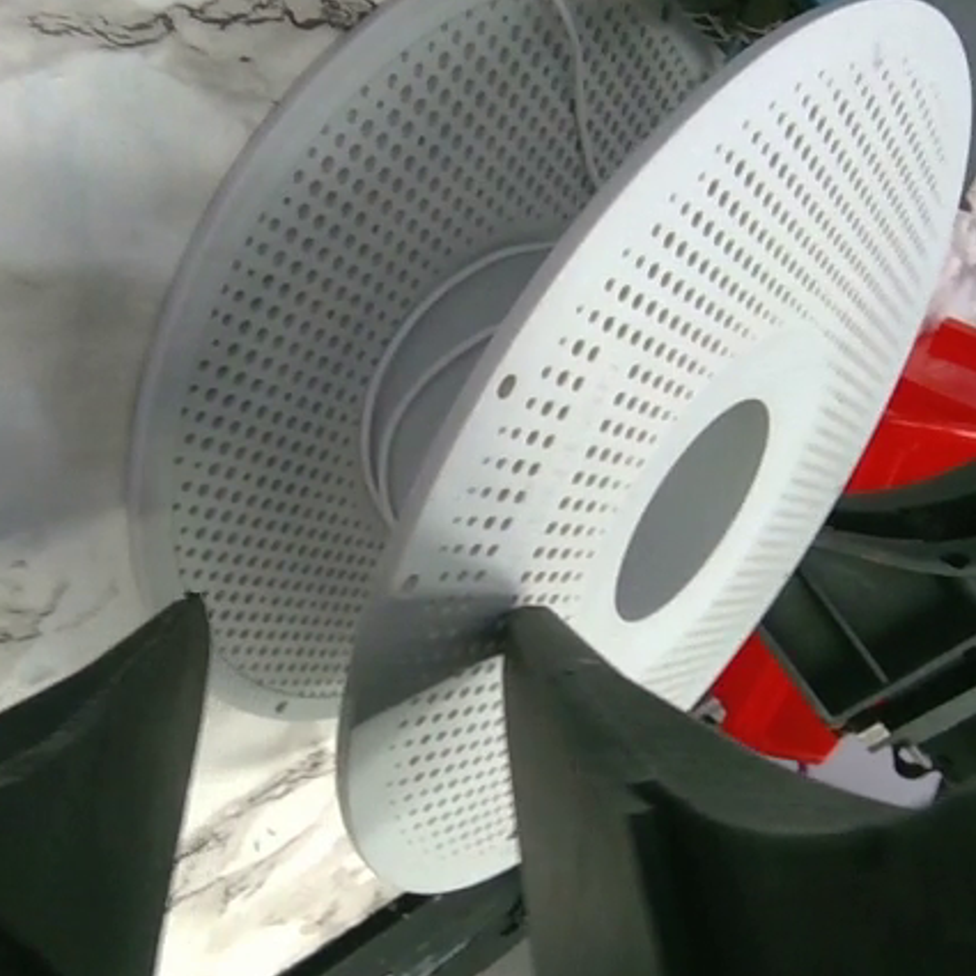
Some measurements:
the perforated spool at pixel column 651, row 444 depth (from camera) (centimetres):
15.2
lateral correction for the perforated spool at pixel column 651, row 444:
right
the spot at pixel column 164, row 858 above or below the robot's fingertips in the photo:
below
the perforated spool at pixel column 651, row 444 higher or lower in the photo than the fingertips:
higher
